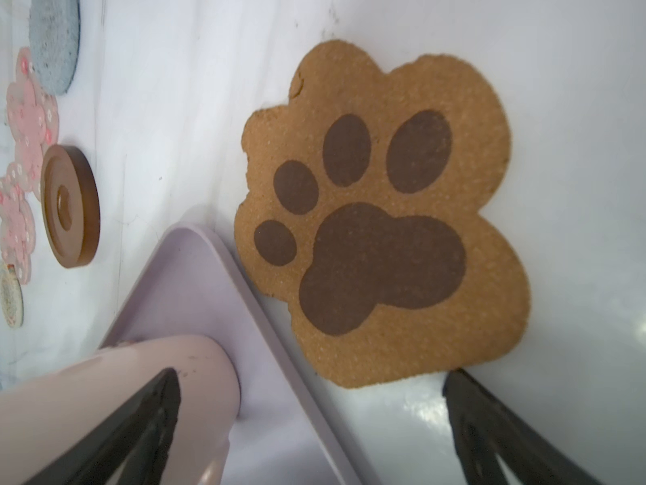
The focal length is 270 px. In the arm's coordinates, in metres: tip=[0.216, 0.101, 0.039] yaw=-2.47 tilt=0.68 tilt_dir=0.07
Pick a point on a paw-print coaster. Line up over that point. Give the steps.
Paw-print coaster: pixel (376, 218)
Going straight down, the gripper lands at: (341, 347)
Error right in the picture ~ 0.014 m
Error up in the picture ~ 0.053 m
Picture right, in the arm's axes = (cos(yaw), sin(yaw)) = (cos(-2.47), sin(-2.47)) = (-0.783, -0.622)
Picture up, in the arm's axes = (-sin(yaw), cos(yaw)) = (0.622, -0.783)
Move = error right * picture right + error up * picture up = 0.014 * (-0.783, -0.622) + 0.053 * (0.622, -0.783) = (0.022, -0.050) m
Goal = tip + move = (0.216, 0.101) + (0.022, -0.050) = (0.238, 0.051) m
Distance to move = sqrt(0.022**2 + (-0.050)**2) = 0.055 m
Lined up before the move (within 0.02 m)? 0.055 >= 0.02, so no
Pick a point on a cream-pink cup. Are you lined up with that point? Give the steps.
Cream-pink cup: pixel (100, 399)
Going straight down, the gripper lands at: (341, 347)
Error right in the picture ~ -0.070 m
Error up in the picture ~ -0.011 m
Picture right, in the arm's axes = (cos(yaw), sin(yaw)) = (cos(-2.47), sin(-2.47)) = (-0.783, -0.622)
Picture up, in the arm's axes = (-sin(yaw), cos(yaw)) = (0.622, -0.783)
Move = error right * picture right + error up * picture up = -0.070 * (-0.783, -0.622) + (-0.011) * (0.622, -0.783) = (0.048, 0.052) m
Goal = tip + move = (0.216, 0.101) + (0.048, 0.052) = (0.264, 0.153) m
Distance to move = sqrt(0.048**2 + 0.052**2) = 0.071 m
Lined up (within 0.02 m)? 0.071 >= 0.02, so no
